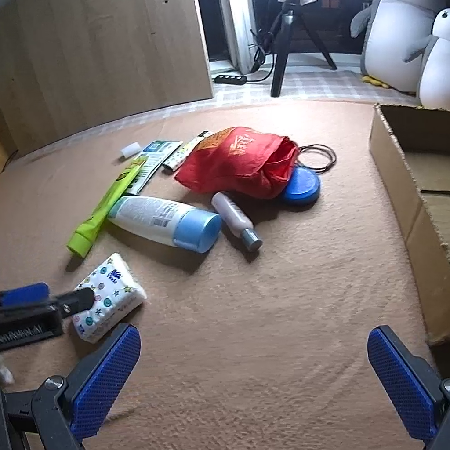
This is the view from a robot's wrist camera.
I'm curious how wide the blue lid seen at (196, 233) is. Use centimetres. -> roughly 3.9 cm
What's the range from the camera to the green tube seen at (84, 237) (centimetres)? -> roughly 26.5 cm
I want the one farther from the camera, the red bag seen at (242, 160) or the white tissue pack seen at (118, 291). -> the red bag
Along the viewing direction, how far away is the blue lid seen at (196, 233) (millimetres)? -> roughly 236 mm
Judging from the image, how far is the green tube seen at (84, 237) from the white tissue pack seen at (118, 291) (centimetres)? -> roughly 10.2 cm
